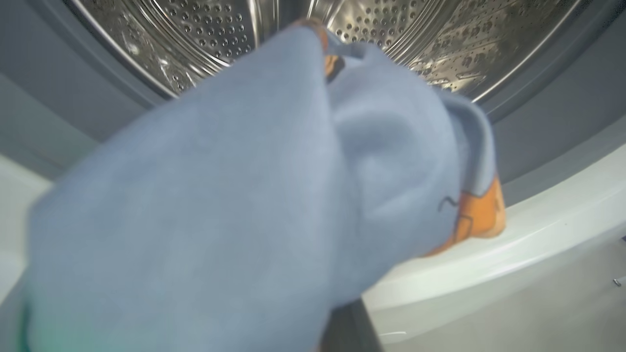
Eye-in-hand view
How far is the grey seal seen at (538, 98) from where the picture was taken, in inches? The distance from the camera to the grey seal seen at (538, 98) is 6 in.
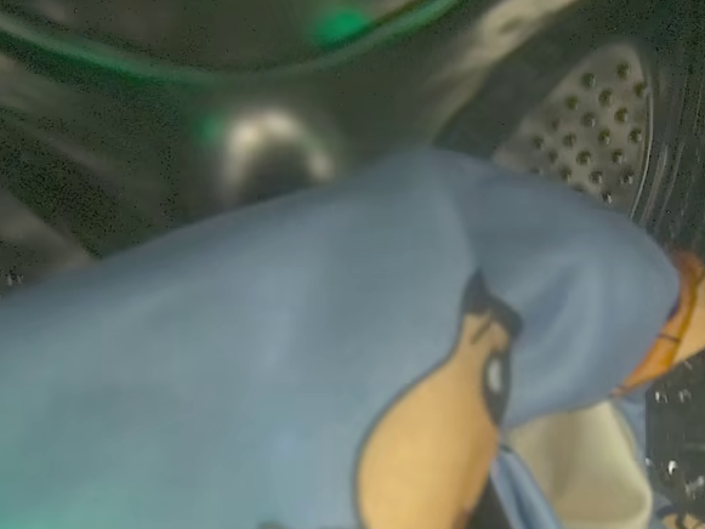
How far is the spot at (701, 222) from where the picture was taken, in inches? The distance from the camera to the spot at (701, 222) is 13 in.
